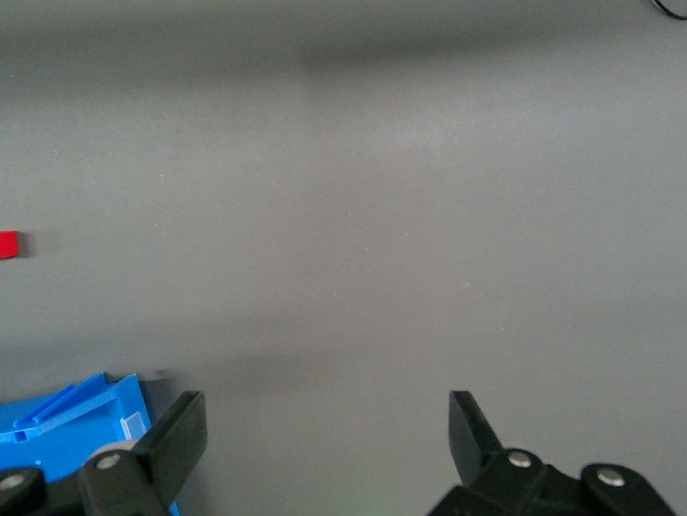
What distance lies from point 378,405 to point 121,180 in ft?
1.623

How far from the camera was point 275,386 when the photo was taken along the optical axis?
24.66 inches

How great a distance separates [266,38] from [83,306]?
463mm

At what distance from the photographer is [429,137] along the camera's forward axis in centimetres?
56.3

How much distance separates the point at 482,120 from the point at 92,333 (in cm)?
63.8

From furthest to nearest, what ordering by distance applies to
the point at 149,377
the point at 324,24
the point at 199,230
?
1. the point at 149,377
2. the point at 199,230
3. the point at 324,24

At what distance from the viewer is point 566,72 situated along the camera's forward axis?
0.548m

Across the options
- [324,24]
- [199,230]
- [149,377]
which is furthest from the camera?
[149,377]

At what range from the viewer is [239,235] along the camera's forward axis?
1.928 ft

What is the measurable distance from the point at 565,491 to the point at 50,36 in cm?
71.9

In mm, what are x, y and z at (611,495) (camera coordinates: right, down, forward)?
(57, 51, 89)

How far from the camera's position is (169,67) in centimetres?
55.0

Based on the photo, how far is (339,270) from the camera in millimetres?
595

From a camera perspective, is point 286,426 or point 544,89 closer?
point 544,89

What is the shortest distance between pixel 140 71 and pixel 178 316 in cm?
34.1

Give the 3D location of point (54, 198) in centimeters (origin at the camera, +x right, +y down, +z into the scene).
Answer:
(-41.2, -8.6, 58.1)

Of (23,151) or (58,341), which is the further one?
(58,341)

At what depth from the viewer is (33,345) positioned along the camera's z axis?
616mm

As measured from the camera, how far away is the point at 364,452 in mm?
644

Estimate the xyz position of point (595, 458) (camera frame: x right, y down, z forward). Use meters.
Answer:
(0.390, 0.311, 0.644)

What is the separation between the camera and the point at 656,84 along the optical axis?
55.0 cm

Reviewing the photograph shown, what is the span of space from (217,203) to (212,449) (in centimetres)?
38.2

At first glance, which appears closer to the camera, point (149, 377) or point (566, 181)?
point (566, 181)
